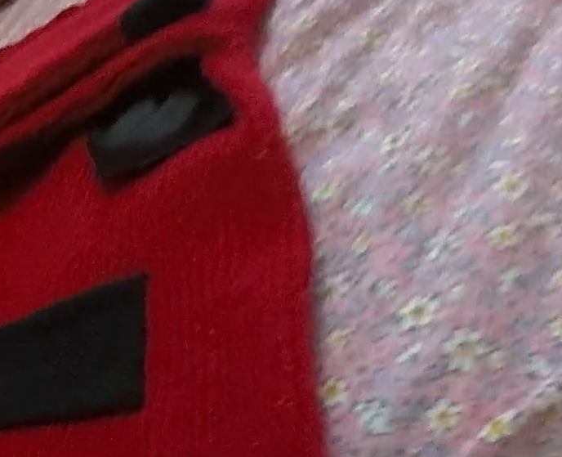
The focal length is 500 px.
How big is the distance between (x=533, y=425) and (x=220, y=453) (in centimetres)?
8.2

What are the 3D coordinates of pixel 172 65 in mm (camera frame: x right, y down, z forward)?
(-46, -74, 212)

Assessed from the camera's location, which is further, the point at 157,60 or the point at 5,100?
the point at 5,100

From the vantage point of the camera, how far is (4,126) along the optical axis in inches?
9.31

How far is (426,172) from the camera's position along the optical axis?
0.162 meters

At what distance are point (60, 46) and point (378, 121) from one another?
174 millimetres

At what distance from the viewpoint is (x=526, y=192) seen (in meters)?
0.146

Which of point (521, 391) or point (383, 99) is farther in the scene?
point (383, 99)

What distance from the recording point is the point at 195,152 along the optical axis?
0.181 meters

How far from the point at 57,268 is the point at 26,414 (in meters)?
0.057

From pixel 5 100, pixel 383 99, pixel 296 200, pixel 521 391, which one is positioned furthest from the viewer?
pixel 5 100

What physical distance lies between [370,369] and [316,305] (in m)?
0.027

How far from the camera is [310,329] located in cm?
13.4

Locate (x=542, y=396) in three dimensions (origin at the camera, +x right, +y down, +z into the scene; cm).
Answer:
(6.8, 3.9, 11.0)

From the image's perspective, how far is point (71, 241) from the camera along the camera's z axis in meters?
0.184

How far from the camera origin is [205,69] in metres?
0.205

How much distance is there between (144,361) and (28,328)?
5.5 centimetres

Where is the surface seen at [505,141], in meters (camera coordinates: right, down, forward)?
(0.076, -0.034, 0.161)

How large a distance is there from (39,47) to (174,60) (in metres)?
0.138

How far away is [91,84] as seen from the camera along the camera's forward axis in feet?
0.717

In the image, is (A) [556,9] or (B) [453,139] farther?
(A) [556,9]

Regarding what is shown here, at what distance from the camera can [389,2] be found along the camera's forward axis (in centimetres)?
23.2

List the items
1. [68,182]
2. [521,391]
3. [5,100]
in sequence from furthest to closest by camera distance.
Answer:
[5,100] → [68,182] → [521,391]
